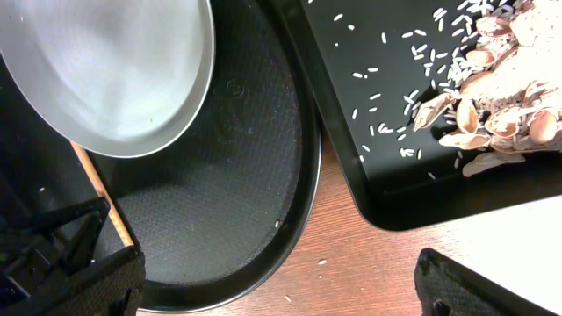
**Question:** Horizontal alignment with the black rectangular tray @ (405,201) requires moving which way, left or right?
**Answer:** Going by the photo, right.

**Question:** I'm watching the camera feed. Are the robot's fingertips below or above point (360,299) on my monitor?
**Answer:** In the photo, the robot's fingertips are above point (360,299).

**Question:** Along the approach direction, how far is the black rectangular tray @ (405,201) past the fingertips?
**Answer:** That'd be 10.3 cm.

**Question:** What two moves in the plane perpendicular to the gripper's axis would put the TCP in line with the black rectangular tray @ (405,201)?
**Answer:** The gripper should go 9.1 cm to the right and 4.4 cm down.

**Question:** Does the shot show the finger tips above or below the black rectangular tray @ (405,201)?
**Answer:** In the shot, the finger tips are below the black rectangular tray @ (405,201).

